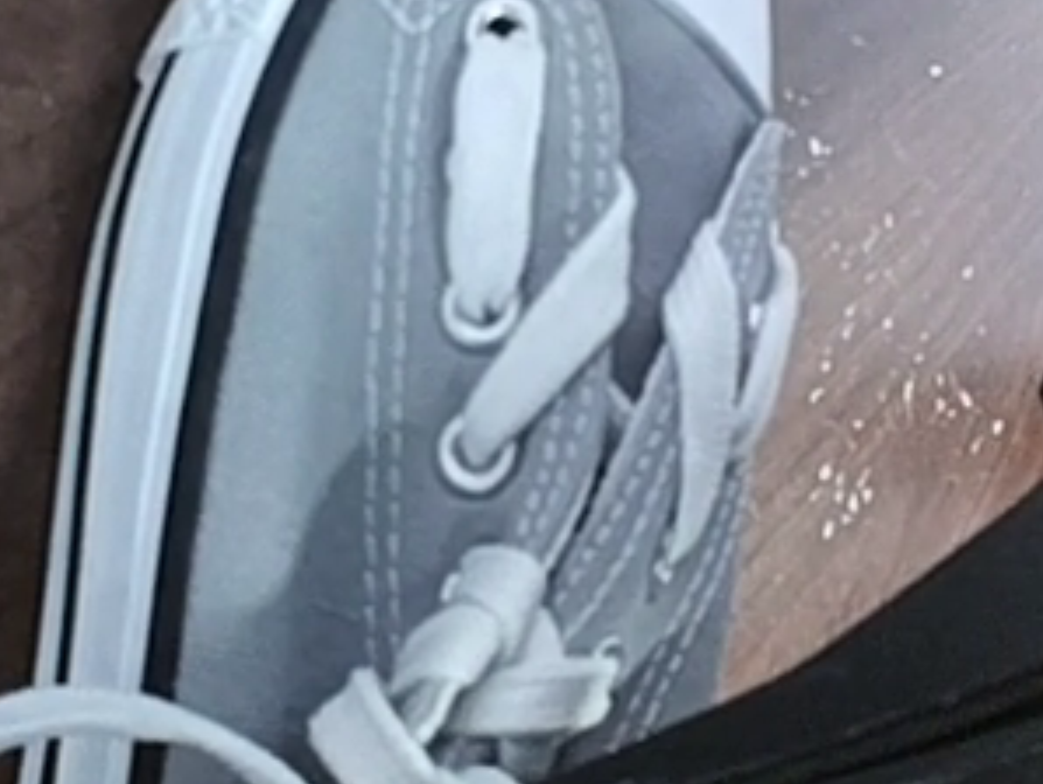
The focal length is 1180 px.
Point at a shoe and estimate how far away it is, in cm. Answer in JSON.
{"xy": [442, 306], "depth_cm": 12.7}
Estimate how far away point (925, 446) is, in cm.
30.7
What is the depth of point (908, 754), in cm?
8.7
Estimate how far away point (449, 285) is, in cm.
12.8
